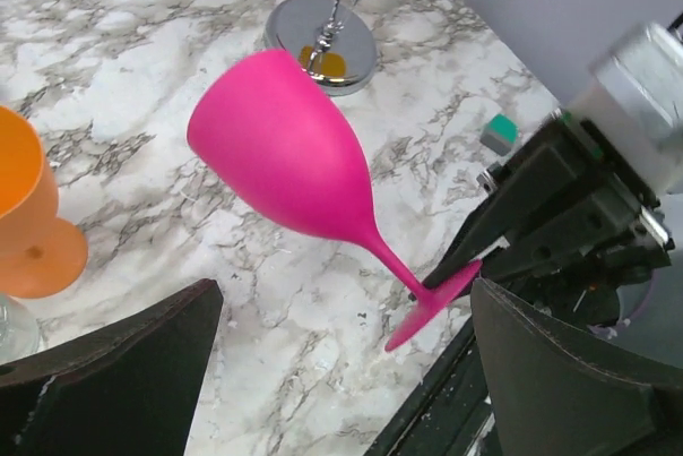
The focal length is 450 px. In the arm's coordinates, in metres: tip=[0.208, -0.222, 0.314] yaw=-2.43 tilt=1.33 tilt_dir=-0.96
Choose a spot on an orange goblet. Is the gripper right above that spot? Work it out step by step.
Orange goblet: pixel (31, 211)
Going straight down, the gripper lands at: (240, 384)
Offset right in the image ≈ -0.147 m
Offset up in the image ≈ 0.075 m
Image right, in the arm's axes = (cos(yaw), sin(yaw)) = (cos(-2.43), sin(-2.43)) = (-0.757, -0.653)
Image up, in the arm's axes = (-sin(yaw), cos(yaw)) = (0.653, -0.757)
Move = offset right · image right + offset up · image up = -0.147 · (-0.757, -0.653) + 0.075 · (0.653, -0.757) = (0.160, 0.039) m
Target = tip + move = (0.208, -0.222) + (0.160, 0.039) = (0.368, -0.183) m
Length of the move = √(0.160² + 0.039²) = 0.165 m
Lined up (within 0.02 m)? 0.165 ≥ 0.02, so no
